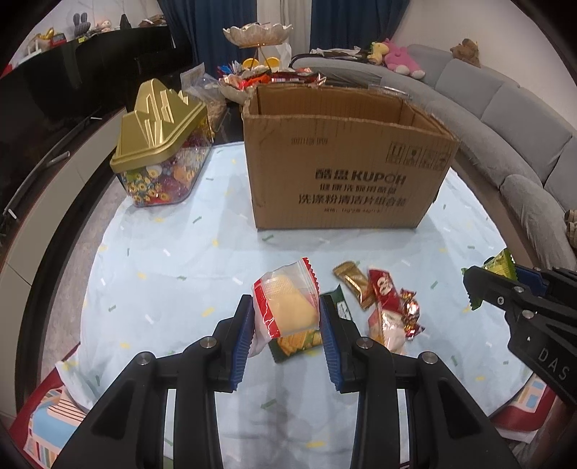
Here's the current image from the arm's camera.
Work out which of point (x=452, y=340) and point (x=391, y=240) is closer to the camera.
Point (x=452, y=340).
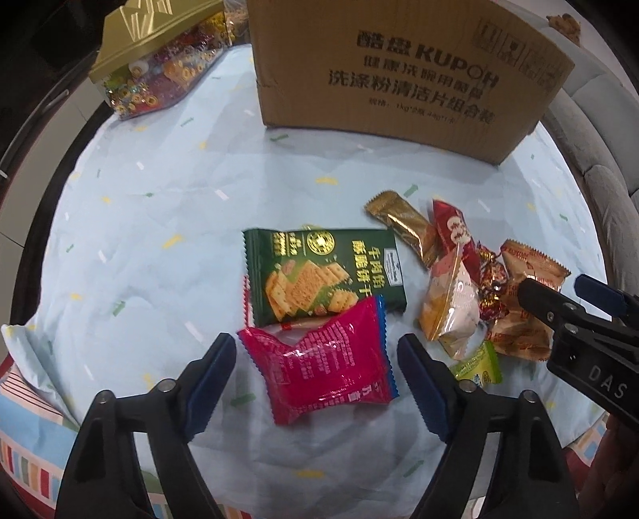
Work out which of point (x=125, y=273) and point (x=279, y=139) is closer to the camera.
Point (x=125, y=273).
